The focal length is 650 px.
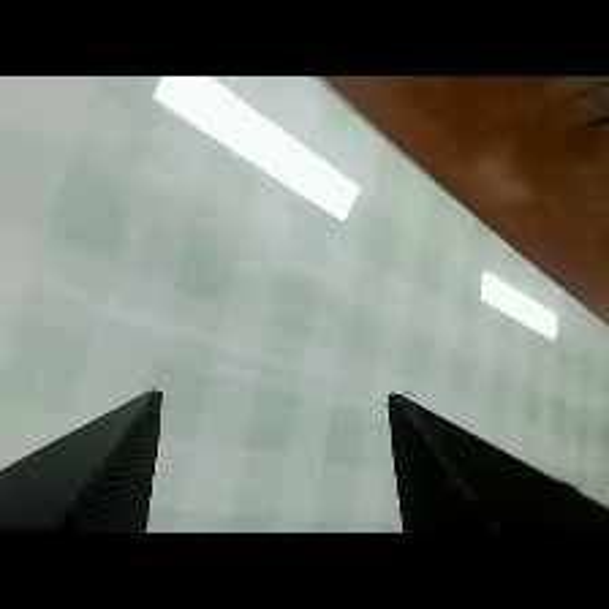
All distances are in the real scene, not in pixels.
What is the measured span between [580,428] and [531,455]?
144mm

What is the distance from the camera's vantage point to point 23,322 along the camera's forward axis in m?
0.298

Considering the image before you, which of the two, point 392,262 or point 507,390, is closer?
point 392,262

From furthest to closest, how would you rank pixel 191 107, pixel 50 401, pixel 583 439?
1. pixel 583 439
2. pixel 191 107
3. pixel 50 401

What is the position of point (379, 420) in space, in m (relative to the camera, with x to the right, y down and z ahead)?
(0.072, 0.079, 0.494)

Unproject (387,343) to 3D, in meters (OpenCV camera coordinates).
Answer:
(0.080, 0.022, 0.505)

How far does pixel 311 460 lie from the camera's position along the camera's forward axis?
0.437 metres

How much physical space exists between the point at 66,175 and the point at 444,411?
380 mm

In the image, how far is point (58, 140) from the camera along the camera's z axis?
0.311 m

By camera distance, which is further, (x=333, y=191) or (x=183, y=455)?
(x=333, y=191)

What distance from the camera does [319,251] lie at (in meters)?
0.450

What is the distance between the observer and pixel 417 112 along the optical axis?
480 millimetres

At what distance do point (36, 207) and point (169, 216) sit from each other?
0.076 m

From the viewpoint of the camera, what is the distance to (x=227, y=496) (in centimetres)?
38.3

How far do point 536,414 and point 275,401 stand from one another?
40.5 cm

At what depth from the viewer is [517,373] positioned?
2.208 ft

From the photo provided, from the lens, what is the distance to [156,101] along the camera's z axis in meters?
0.353

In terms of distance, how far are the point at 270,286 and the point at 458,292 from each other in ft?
0.785

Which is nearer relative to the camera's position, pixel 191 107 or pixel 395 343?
pixel 191 107

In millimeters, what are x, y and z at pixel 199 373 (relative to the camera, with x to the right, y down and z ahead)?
(-47, 33, 371)

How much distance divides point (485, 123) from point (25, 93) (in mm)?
322

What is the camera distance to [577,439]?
0.786 meters

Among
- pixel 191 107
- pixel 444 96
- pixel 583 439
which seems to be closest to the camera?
pixel 191 107
